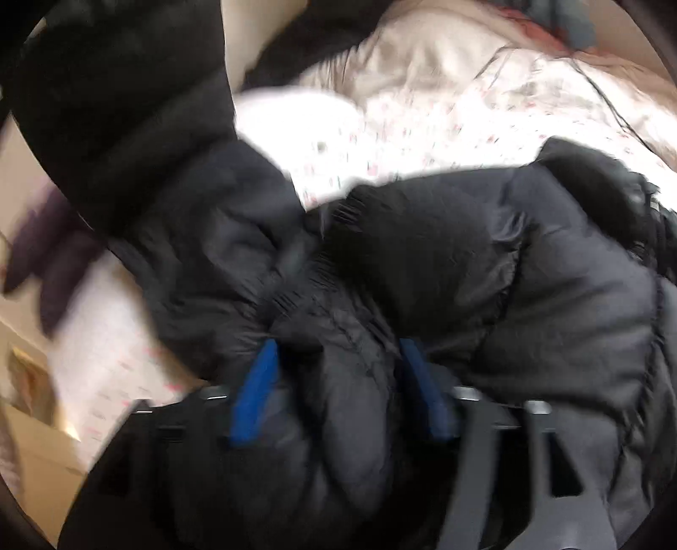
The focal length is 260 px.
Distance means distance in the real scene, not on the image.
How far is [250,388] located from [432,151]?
0.279 meters

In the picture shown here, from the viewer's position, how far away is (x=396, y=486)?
0.228 feet

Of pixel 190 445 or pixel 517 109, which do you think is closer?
pixel 190 445

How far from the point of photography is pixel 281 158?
1.062 ft

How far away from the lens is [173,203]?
16.6 cm

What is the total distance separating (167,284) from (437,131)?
12.56 inches

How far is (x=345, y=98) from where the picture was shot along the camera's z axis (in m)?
0.370

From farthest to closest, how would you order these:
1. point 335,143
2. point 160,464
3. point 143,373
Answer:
1. point 335,143
2. point 143,373
3. point 160,464

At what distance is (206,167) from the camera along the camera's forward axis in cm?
17.3

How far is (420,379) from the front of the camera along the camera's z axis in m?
0.082

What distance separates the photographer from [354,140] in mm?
305

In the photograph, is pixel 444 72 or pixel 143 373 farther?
pixel 444 72

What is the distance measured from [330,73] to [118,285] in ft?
1.776

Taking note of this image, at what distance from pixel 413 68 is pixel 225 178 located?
402 mm

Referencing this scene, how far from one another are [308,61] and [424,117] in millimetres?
325

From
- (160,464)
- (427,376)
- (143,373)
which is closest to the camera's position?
(160,464)

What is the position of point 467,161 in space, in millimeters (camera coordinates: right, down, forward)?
(130, -114, 221)

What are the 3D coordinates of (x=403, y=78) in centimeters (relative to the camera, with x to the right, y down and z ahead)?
(11.2, -34.0, 34.5)

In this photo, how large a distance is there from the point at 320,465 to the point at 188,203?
184 millimetres

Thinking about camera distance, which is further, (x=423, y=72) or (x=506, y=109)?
(x=423, y=72)

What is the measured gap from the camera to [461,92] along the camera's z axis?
28.5 centimetres

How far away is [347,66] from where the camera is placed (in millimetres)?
401

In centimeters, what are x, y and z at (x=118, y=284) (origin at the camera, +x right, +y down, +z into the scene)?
(-29.1, 1.3, 25.3)
